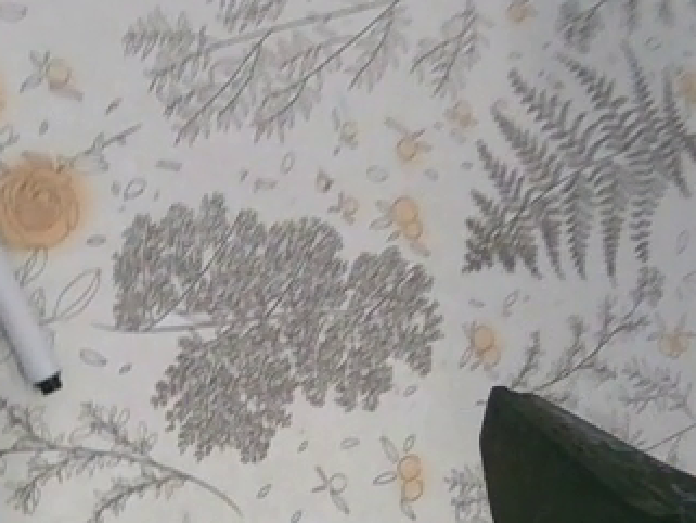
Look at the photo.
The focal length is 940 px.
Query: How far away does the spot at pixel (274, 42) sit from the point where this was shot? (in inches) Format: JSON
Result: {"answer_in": 13.4}
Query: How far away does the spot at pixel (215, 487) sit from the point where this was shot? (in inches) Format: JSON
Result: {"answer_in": 12.0}
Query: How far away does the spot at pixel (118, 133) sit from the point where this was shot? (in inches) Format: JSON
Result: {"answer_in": 11.9}
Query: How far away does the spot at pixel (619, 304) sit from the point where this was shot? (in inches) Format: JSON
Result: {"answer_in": 16.5}
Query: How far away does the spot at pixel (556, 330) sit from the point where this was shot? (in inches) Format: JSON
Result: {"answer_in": 15.7}
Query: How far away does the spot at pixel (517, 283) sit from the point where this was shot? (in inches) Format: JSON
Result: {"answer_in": 15.3}
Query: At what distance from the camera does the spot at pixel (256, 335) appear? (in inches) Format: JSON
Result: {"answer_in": 12.6}
